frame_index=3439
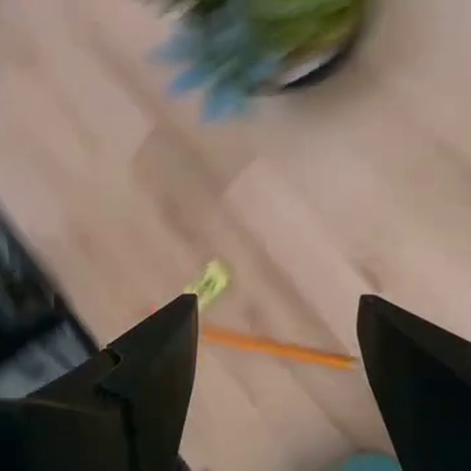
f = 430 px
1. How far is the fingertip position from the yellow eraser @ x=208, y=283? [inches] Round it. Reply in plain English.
The gap from the gripper tips to the yellow eraser @ x=208, y=283 is around 9 inches.
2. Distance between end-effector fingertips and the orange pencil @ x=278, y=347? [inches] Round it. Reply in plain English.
The distance from the fingertips to the orange pencil @ x=278, y=347 is 9 inches.
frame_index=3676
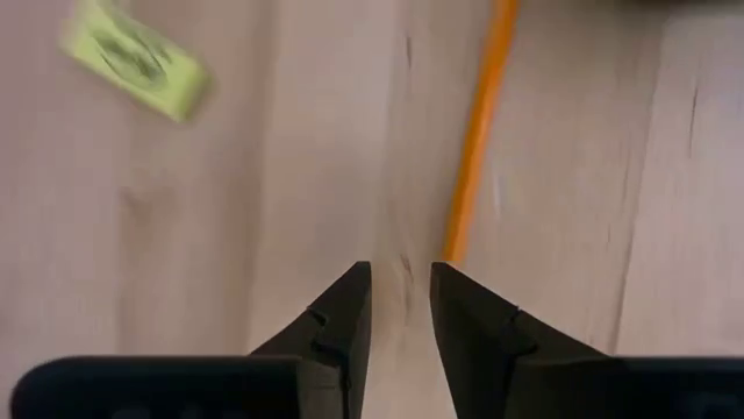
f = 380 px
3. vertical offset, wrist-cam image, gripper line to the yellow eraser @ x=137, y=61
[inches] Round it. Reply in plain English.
Seen from the wrist camera, the yellow eraser @ x=137, y=61 sits off the gripper axis vertically, at 2 inches up.
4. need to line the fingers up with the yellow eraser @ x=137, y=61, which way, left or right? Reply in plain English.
To center on the yellow eraser @ x=137, y=61, the arm must translate left.
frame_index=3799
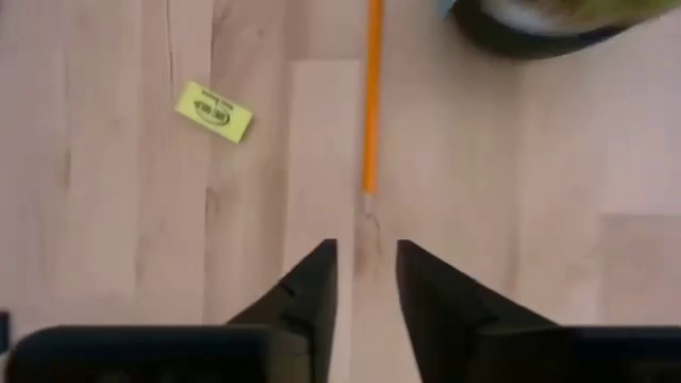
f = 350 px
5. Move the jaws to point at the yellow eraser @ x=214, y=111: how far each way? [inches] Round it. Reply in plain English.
You point straight at the yellow eraser @ x=214, y=111 after moving 3 inches left and 1 inch up.
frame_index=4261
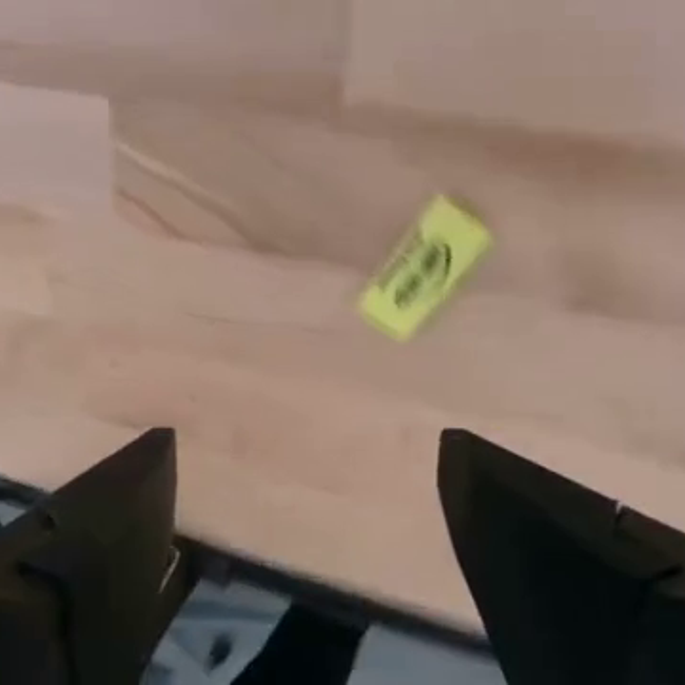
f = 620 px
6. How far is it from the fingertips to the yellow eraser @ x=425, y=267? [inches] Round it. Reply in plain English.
The separation between the fingertips and the yellow eraser @ x=425, y=267 measures 4 inches.
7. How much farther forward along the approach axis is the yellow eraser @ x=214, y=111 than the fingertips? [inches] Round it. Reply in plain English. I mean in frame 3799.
The remaining forward travel before the fingers are even with the yellow eraser @ x=214, y=111 is 5 inches.
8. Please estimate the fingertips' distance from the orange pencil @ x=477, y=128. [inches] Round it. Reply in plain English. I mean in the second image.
From the fingertips, the distance to the orange pencil @ x=477, y=128 comes to 2 inches.
